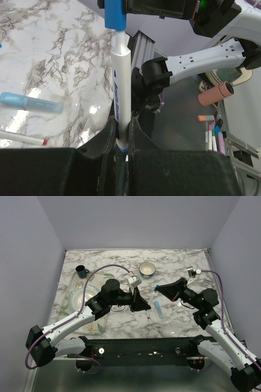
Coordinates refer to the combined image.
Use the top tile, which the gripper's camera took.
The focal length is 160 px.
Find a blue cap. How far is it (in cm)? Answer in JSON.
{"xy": [113, 14], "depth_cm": 8.2}
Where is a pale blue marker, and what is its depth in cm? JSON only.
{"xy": [30, 103], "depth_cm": 33.6}
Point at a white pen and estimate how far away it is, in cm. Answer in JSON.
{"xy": [121, 78], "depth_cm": 10.7}
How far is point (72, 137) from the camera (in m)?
0.37
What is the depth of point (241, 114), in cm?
224.1
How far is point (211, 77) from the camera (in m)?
0.81
